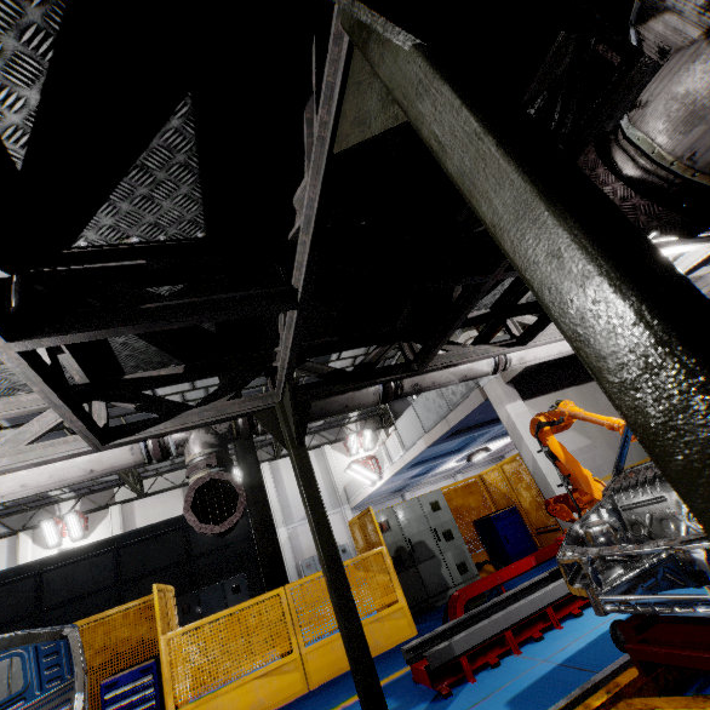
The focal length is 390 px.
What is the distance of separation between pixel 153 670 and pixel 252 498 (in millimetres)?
3079

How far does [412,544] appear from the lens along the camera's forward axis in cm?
893

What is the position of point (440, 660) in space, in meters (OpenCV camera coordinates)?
(0.91, 3.30, 4.24)

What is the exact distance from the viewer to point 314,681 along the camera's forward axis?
623 cm

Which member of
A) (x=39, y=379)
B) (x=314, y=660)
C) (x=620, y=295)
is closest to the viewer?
(x=620, y=295)

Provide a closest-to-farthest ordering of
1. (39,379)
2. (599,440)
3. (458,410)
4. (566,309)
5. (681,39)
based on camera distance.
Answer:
1. (566,309)
2. (681,39)
3. (39,379)
4. (599,440)
5. (458,410)

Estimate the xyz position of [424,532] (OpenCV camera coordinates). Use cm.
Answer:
(161, 413, 913)

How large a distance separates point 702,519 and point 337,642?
24.5ft

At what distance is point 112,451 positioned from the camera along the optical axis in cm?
415

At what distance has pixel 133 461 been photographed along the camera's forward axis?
427 cm

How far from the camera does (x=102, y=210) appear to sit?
2.69 m

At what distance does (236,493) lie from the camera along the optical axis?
3991mm

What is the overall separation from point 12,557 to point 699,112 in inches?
1061

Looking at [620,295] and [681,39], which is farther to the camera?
[681,39]

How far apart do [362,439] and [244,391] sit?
1064 cm

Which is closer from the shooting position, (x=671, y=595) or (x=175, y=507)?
(x=671, y=595)

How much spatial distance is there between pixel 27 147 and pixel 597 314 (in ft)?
9.92

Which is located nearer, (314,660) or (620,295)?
(620,295)

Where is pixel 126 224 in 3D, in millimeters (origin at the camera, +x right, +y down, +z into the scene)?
(-1721, -982, 2857)

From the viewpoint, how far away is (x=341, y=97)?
183 cm

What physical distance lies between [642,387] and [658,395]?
0.03m

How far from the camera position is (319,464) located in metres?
24.5

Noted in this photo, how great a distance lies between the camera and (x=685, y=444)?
0.73m
